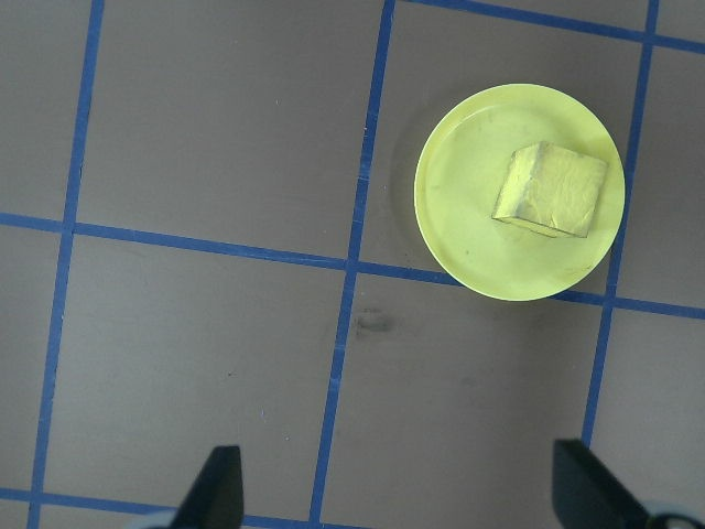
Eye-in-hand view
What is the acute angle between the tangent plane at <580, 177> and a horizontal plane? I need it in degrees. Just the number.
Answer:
2
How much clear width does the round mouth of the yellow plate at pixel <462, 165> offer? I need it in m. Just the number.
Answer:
0.170
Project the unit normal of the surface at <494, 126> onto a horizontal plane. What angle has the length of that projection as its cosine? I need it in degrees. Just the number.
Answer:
90
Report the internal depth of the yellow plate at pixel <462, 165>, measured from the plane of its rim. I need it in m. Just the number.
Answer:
0.015
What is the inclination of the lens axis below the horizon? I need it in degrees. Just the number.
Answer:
86
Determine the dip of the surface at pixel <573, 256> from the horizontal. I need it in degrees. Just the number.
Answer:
24
